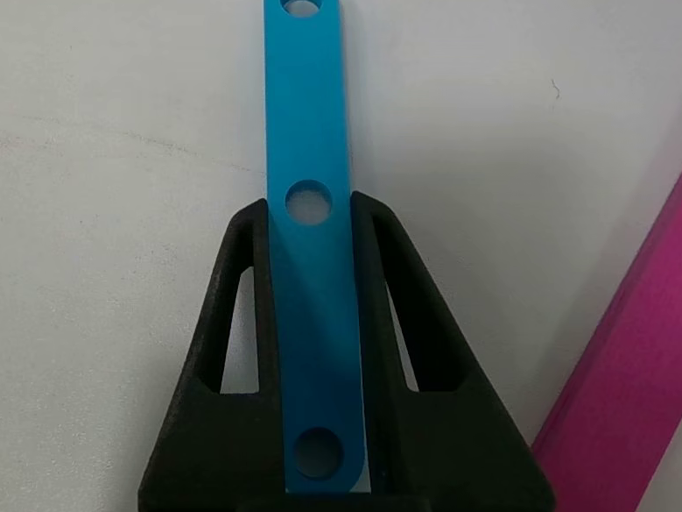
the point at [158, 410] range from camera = 114 millimeters
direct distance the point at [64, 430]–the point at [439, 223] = 90 millimeters
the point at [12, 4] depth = 134 millimeters
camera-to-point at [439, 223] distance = 126 millimeters
